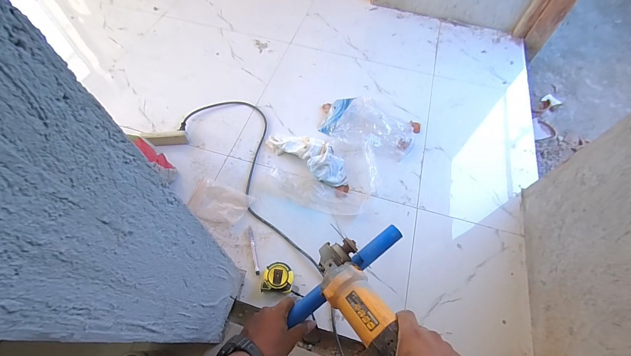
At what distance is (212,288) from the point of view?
53.0 centimetres

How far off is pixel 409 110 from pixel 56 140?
1005mm

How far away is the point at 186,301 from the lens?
0.438 metres

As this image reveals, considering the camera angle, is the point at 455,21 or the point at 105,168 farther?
the point at 455,21

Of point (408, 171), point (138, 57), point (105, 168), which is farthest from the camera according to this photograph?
point (138, 57)

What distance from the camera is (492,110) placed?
1050mm

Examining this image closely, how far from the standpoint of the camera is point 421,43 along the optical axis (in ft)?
4.062

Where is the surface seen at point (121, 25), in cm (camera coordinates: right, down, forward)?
(-83.3, -65.3, 122.0)

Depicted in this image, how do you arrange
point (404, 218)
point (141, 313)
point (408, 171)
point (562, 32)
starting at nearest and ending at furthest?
point (141, 313)
point (404, 218)
point (408, 171)
point (562, 32)

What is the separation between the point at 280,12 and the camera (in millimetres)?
1305

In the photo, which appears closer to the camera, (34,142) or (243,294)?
(34,142)

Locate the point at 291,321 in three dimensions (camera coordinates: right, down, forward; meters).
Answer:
(-0.043, 0.256, 0.506)

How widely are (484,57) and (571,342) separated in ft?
3.457

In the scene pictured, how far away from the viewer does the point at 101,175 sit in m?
0.222

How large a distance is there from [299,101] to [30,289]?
931mm

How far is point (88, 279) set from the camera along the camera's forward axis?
0.783ft

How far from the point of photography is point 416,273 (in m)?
0.744

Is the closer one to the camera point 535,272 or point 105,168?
point 105,168

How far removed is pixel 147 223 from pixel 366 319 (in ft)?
1.023

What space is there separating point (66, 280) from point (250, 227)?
0.570 metres

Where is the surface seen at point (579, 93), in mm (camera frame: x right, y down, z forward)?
(1183, -377, 1272)

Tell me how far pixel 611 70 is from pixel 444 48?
861mm

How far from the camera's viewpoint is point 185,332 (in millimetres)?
460
